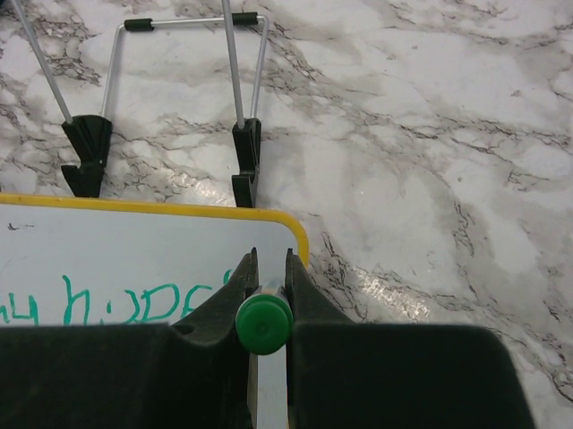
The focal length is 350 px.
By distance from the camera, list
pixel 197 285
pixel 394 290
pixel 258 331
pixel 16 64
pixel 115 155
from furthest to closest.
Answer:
pixel 16 64, pixel 115 155, pixel 394 290, pixel 197 285, pixel 258 331

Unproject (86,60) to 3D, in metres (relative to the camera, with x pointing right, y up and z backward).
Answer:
(-0.198, 0.153, -0.341)

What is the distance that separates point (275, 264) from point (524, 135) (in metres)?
0.223

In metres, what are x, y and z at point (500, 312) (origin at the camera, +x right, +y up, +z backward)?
(0.151, -0.068, -0.247)

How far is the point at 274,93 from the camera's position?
12.01 inches

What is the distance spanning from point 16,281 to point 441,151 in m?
0.303

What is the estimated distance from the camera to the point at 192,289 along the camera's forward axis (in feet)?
0.665

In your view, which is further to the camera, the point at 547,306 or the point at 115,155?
the point at 115,155

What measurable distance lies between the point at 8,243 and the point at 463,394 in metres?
0.244

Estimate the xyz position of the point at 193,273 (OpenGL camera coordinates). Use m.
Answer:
(-0.054, -0.032, -0.201)

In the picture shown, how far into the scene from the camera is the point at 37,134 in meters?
0.332

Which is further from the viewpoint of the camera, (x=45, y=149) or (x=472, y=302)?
(x=45, y=149)

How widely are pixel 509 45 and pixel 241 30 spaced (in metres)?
0.230

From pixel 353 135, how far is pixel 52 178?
0.274 metres

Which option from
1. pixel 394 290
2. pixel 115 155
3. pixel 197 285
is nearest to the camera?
pixel 197 285

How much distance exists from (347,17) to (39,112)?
30.5 centimetres

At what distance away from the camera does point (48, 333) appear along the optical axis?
0.038 meters

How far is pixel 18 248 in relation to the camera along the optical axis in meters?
0.202

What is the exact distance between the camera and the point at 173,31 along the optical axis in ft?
1.091

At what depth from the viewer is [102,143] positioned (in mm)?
308

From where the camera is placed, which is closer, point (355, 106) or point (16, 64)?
point (355, 106)

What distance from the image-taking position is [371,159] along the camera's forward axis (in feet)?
0.924

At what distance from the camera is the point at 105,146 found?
1.018ft
